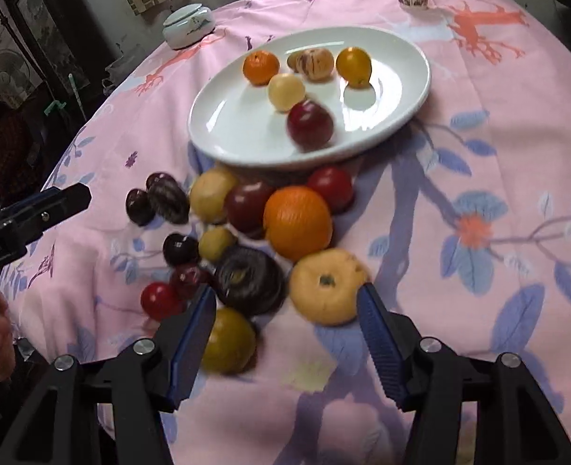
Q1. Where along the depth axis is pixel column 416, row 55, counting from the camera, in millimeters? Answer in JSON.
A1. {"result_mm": 229}

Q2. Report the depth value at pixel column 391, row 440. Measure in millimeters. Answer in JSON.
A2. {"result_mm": 102}

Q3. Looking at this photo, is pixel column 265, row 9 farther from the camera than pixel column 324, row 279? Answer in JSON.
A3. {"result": true}

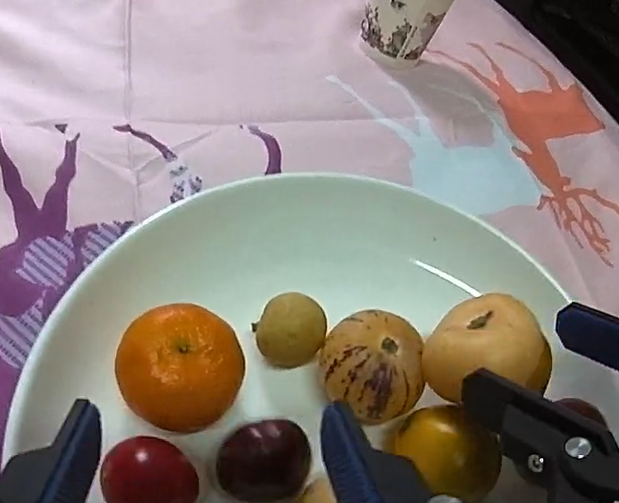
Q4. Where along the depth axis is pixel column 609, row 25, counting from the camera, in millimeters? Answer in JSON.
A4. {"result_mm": 931}

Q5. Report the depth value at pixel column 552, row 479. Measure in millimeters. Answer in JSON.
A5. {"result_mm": 102}

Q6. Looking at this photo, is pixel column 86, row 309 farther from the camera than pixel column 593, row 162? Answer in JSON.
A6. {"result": false}

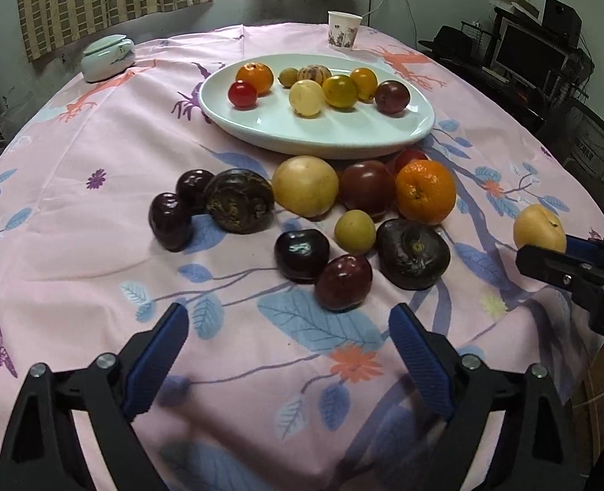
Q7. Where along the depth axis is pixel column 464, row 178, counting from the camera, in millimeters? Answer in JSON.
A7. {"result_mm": 228}

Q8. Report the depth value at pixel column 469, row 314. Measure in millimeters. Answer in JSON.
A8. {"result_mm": 144}

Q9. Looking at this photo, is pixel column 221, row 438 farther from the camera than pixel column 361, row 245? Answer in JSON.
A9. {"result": false}

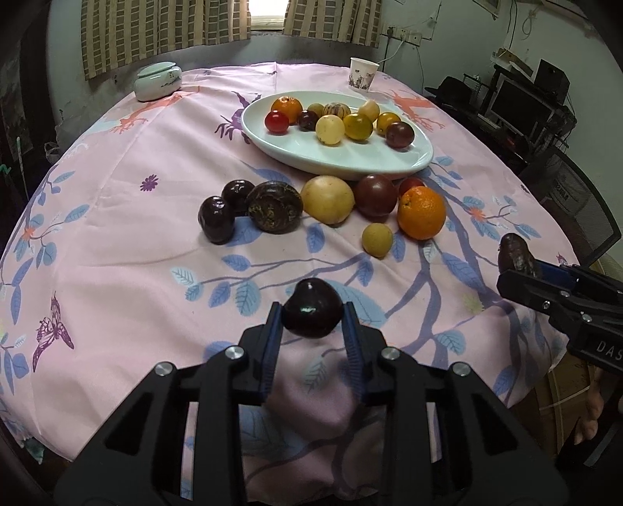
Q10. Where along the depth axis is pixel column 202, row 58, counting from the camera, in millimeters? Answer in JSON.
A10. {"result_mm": 818}

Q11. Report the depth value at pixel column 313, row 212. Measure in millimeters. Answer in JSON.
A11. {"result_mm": 193}

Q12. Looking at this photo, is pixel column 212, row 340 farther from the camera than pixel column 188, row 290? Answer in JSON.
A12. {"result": false}

